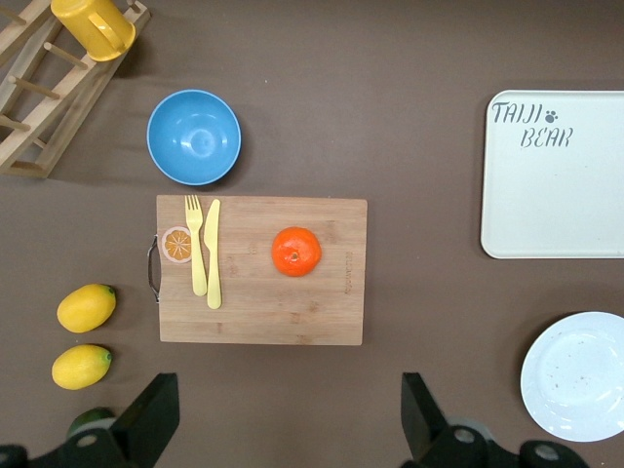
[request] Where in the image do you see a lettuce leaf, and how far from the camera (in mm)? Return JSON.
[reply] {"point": null, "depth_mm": null}
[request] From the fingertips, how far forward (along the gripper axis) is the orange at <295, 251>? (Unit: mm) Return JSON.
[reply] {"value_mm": 380}
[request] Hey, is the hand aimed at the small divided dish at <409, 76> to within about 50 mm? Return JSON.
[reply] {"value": null}
